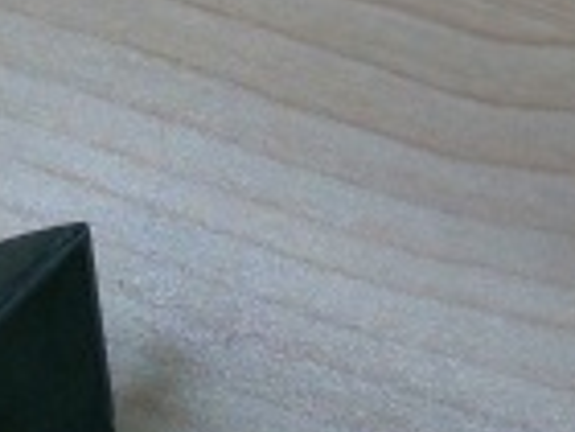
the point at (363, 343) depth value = 10 centimetres.
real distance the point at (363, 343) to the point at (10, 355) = 4 centimetres.
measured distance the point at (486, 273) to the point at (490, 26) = 4 centimetres.
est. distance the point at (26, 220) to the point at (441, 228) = 5 centimetres.
